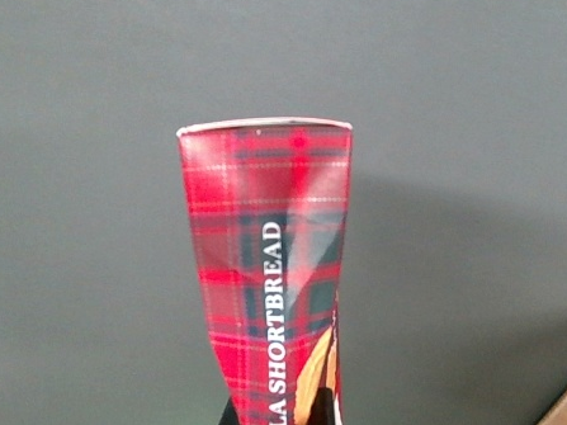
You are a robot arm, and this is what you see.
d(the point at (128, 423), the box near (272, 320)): 0.607 m.
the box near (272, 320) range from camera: 0.127 m.
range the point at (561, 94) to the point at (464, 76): 0.099 m.
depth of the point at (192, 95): 0.507 m.
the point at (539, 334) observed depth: 0.562 m.
